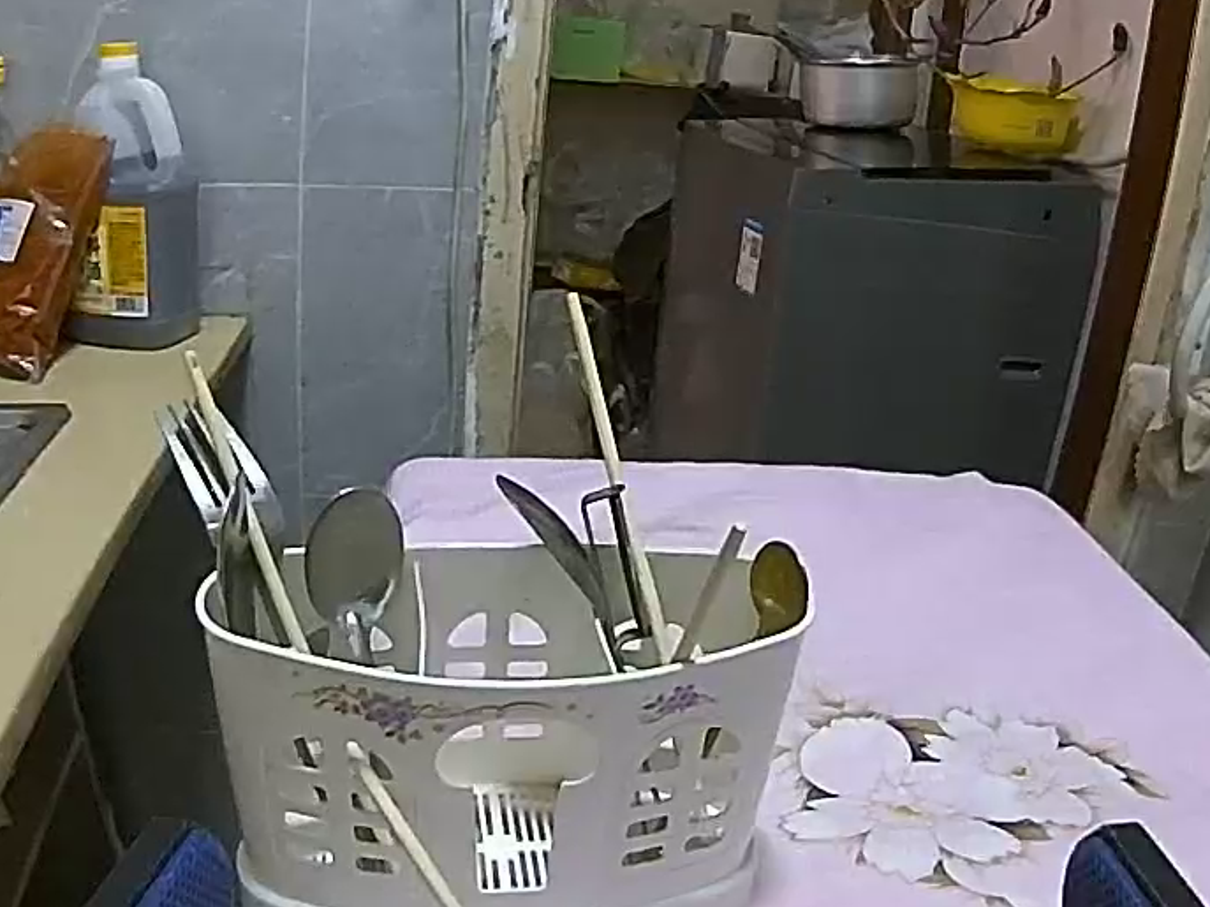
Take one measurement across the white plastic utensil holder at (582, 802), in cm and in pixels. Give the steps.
Real size ≈ 17.0 cm
Edge pixels: (229, 757), (773, 739)
Size in the image = √((773 − 229)² + (757 − 739)²) = 544 px
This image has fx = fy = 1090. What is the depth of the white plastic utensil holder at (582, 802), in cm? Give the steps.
Depth = focal length × real size ÷ size in the image = 1090 × 17.0 ÷ 544 = 34.1 cm
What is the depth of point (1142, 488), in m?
1.084
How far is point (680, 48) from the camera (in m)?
2.034
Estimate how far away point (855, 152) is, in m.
1.423
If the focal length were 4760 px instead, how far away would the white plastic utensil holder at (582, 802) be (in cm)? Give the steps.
Depth = focal length × real size ÷ size in the image = 4760 × 17.0 ÷ 544 = 148.8 cm
